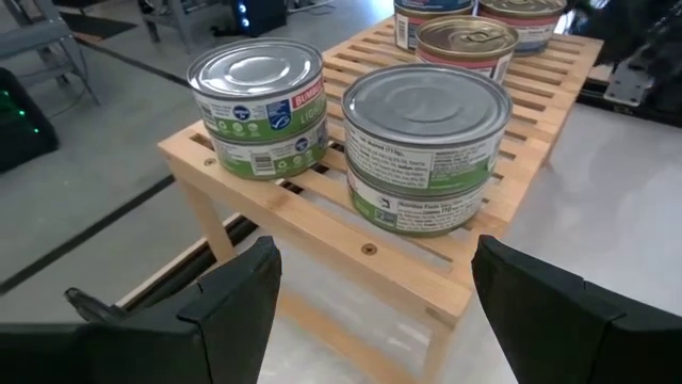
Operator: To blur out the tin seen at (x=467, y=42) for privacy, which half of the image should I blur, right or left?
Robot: right
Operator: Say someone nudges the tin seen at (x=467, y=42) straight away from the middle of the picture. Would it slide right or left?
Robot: right
